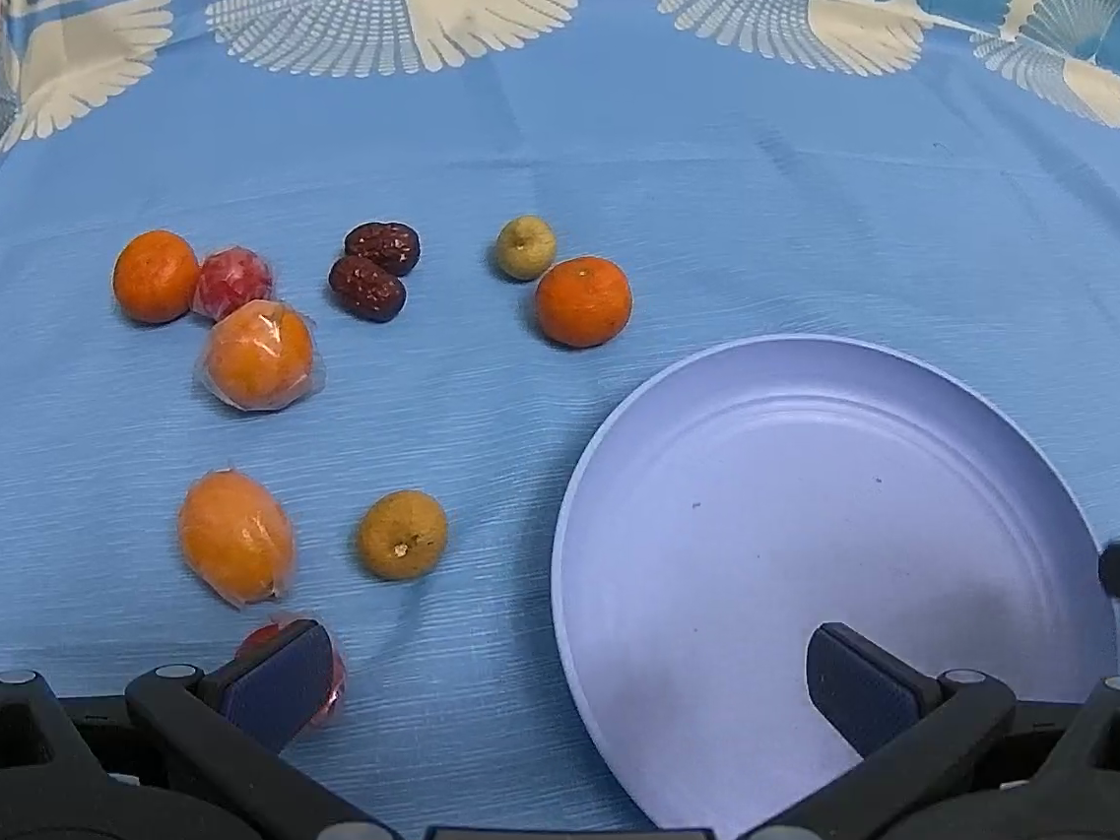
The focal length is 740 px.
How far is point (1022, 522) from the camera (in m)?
0.238
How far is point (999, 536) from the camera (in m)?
0.238
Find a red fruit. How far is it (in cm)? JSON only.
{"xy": [237, 275], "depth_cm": 25.7}
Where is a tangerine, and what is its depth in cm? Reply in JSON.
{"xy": [582, 297], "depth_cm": 27.0}
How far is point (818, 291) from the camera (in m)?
0.311
